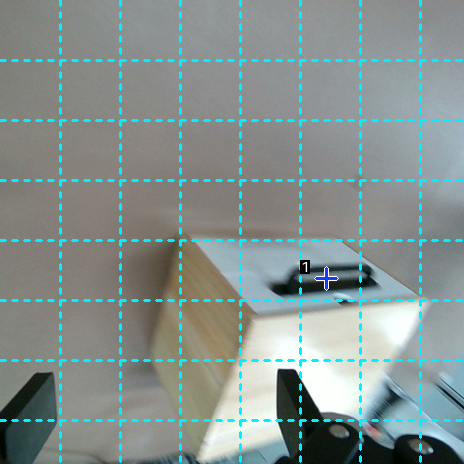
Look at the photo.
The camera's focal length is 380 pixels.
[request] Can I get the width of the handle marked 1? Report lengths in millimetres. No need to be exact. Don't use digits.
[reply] thirty-seven millimetres
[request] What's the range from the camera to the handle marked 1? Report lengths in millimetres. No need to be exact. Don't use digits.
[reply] five hundred nineteen millimetres
